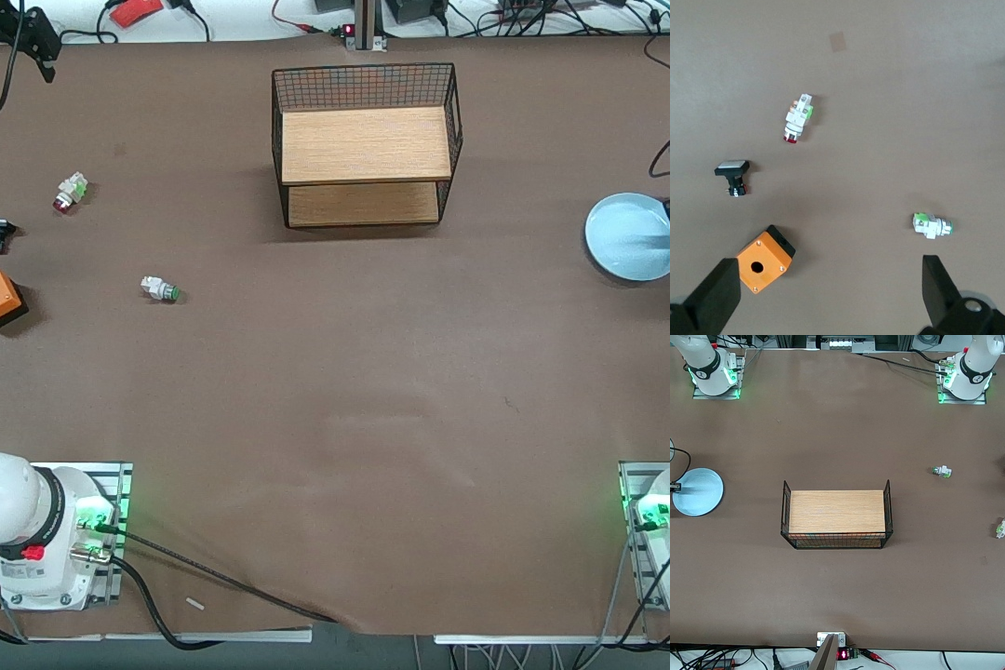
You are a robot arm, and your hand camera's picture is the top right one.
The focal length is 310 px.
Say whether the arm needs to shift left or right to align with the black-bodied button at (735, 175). Left.
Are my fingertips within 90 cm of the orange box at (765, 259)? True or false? True.
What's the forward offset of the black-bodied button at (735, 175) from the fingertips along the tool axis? 35.9 cm.
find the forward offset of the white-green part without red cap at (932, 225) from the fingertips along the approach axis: 34.0 cm.
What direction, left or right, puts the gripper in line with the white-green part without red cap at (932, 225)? Right.
